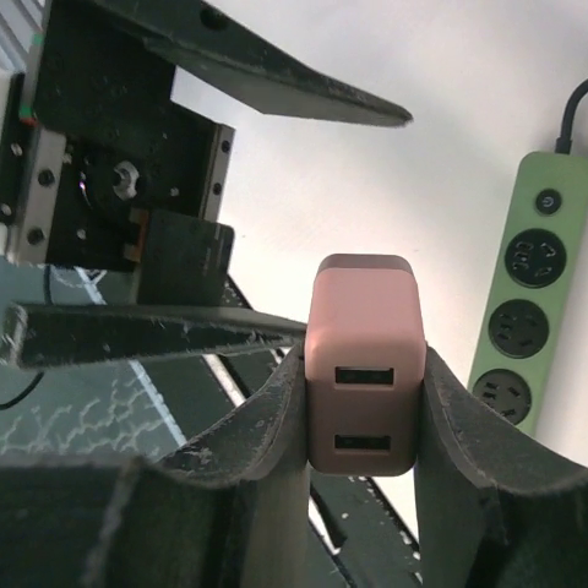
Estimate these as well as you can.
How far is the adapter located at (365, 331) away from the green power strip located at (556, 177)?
Roughly 25.3 cm in a straight line.
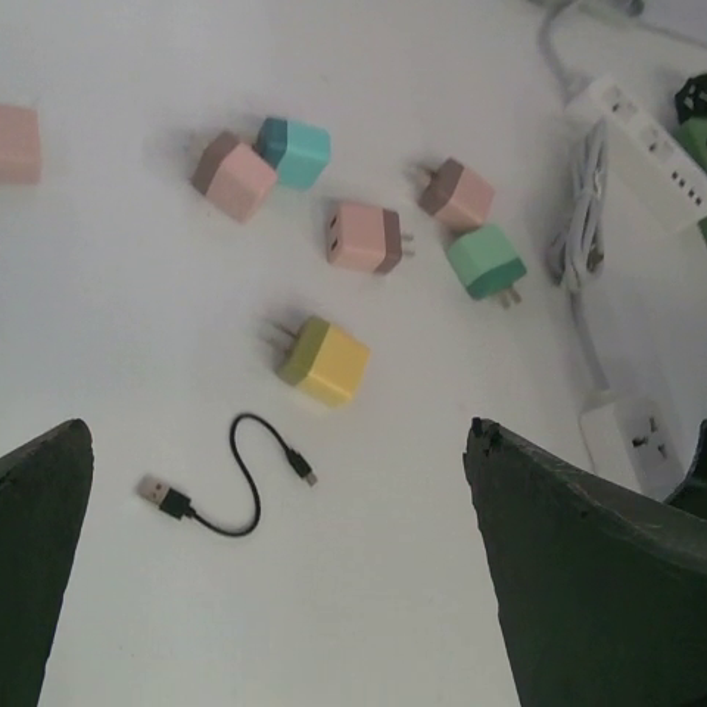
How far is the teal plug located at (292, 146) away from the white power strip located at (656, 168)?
Roughly 36.2 cm in a straight line.
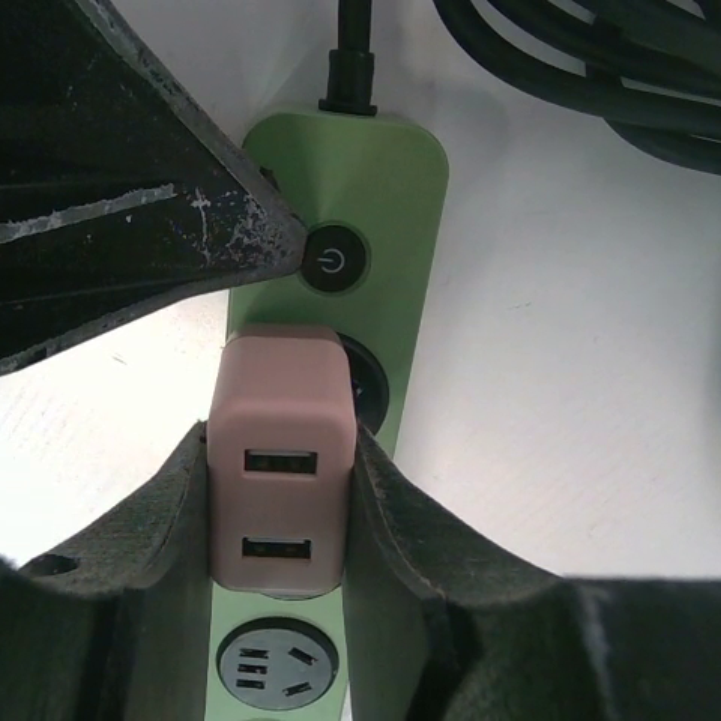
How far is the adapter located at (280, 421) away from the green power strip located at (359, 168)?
Roughly 5.4 cm in a straight line.
